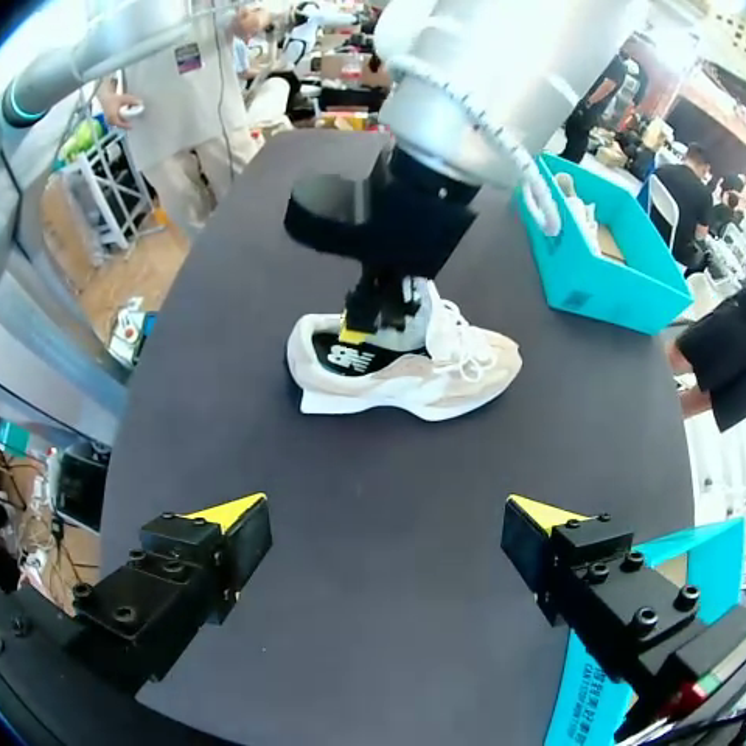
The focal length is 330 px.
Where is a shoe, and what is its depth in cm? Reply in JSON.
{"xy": [463, 364], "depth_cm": 35.5}
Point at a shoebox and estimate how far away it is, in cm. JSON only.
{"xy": [630, 283], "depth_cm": 41.7}
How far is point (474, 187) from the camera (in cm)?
16.5
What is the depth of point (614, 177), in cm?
268.5
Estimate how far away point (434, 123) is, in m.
0.123
